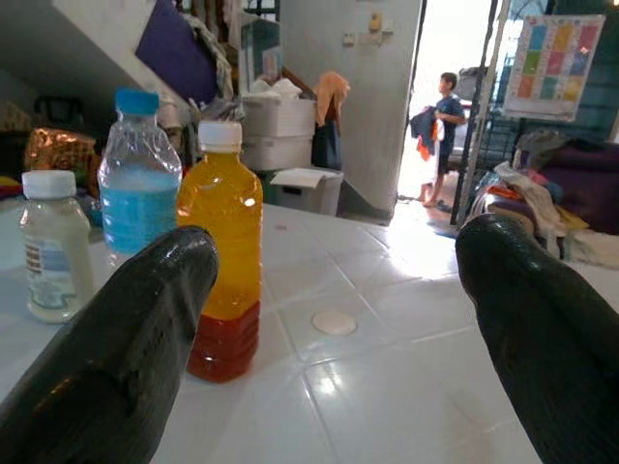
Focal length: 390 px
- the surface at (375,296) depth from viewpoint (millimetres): 477
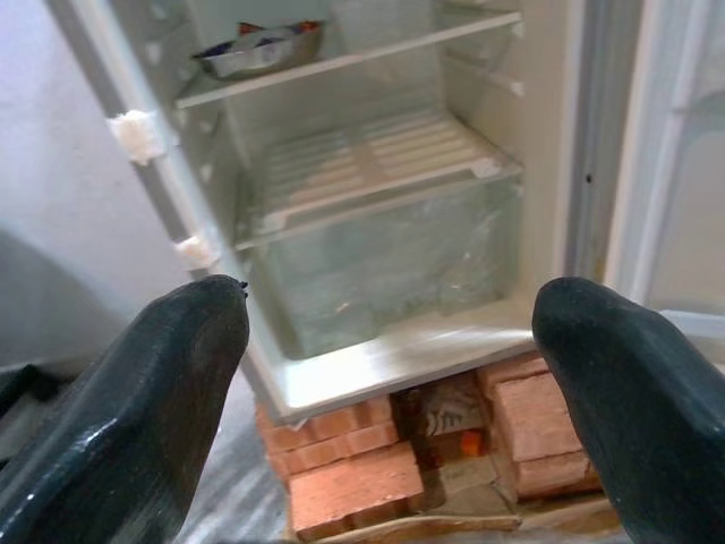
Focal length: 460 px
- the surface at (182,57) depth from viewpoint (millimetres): 551
